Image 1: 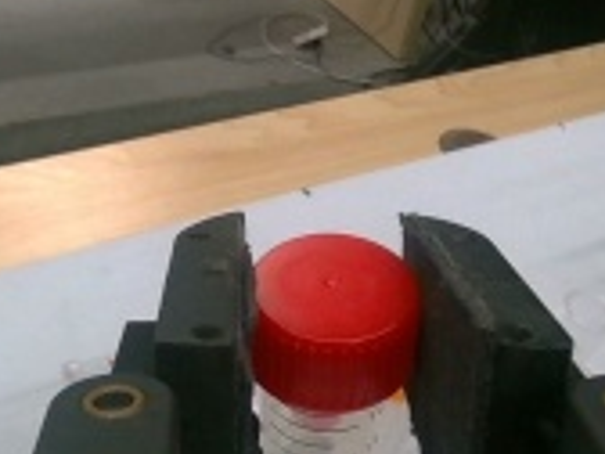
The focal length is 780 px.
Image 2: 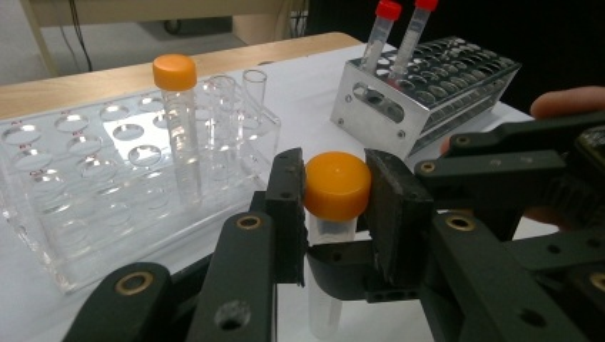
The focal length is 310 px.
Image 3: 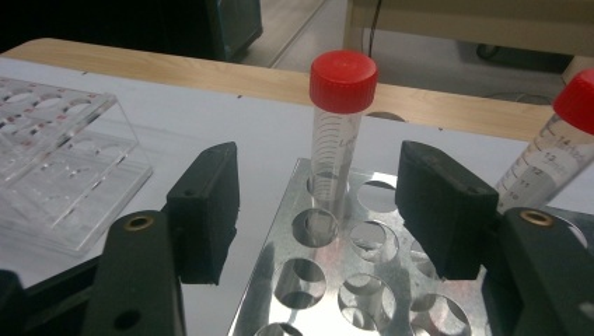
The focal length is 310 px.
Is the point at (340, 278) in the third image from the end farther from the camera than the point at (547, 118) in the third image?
no
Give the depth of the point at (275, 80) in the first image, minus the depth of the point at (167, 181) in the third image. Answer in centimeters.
166.3
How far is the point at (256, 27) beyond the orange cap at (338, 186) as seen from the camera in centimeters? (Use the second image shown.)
193.3
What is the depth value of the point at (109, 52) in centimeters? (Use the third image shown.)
44.5
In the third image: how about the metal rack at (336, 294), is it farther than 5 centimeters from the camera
yes
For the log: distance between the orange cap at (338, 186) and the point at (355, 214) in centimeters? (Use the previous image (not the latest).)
1.1
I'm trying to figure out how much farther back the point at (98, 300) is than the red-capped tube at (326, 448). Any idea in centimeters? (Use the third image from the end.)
23.6
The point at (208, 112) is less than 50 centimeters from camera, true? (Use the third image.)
yes
